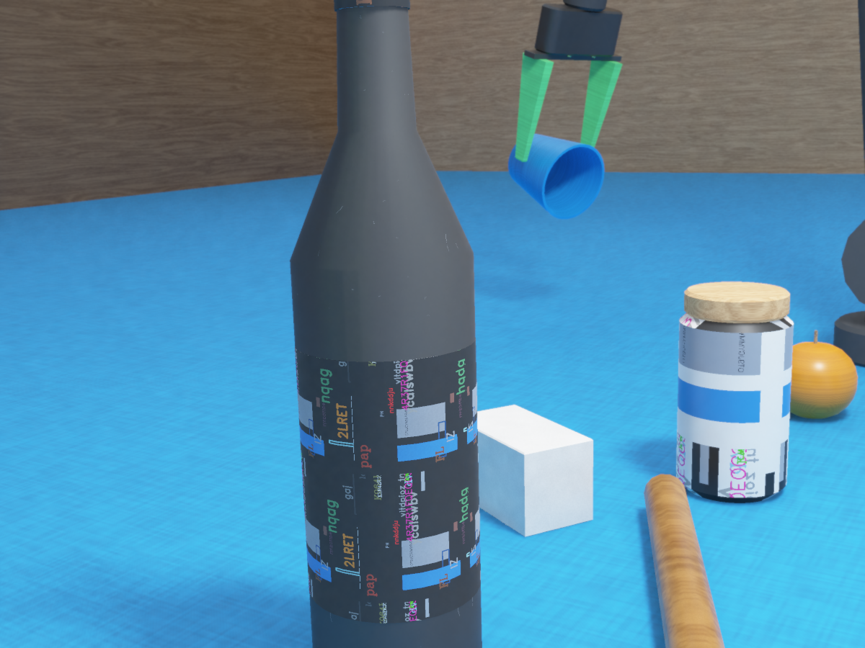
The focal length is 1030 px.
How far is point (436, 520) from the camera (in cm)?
41.5
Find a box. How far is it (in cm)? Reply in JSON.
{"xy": [533, 471], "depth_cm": 58.9}
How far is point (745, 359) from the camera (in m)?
0.61
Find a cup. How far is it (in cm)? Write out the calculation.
Location: (564, 178)
Endpoints: (532, 144), (593, 200)
Span in pixels = √((593 - 532)² + (200 - 144)²) = 83 px
Actual span ≈ 9.7 cm
Depth = focal length × actual span / span in pixels = 1030 × 9.7 / 83 = 120.4 cm
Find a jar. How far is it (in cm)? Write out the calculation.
Location: (734, 391)
Endpoints: (732, 502), (737, 282)
Span in pixels = √((737 - 732)² + (502 - 282)²) = 220 px
Actual span ≈ 13.7 cm
Depth = focal length × actual span / span in pixels = 1030 × 13.7 / 220 = 64.1 cm
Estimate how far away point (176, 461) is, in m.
0.74
